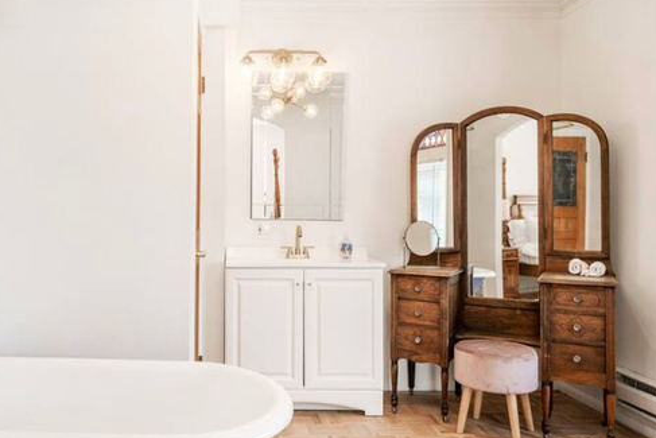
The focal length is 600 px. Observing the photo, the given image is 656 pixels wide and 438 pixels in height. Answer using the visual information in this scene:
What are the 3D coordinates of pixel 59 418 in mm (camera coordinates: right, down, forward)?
(-975, 722, 2075)

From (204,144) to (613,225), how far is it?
8.12 feet

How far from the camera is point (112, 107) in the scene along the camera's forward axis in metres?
2.42

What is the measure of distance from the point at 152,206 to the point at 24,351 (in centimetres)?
81

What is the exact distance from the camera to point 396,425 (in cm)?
346

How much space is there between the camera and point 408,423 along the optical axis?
350cm

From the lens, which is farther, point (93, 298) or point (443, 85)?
point (443, 85)

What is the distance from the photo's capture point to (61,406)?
2.08 metres

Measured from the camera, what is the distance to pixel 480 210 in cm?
386

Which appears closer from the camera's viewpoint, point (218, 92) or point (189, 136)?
point (189, 136)

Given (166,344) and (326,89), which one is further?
(326,89)

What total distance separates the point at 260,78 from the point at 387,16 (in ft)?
3.10

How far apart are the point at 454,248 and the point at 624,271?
93cm

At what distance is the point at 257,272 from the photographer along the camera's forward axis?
3514mm

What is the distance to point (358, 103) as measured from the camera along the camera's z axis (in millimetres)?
4072

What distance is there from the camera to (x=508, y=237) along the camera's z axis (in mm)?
3795

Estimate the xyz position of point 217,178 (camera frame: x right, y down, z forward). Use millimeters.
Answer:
(-706, -254, 3701)

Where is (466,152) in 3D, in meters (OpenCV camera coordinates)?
(0.85, -0.42, 3.93)

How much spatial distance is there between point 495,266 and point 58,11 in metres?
2.80

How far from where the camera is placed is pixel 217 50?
3.66 metres

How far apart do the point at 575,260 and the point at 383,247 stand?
1.14m
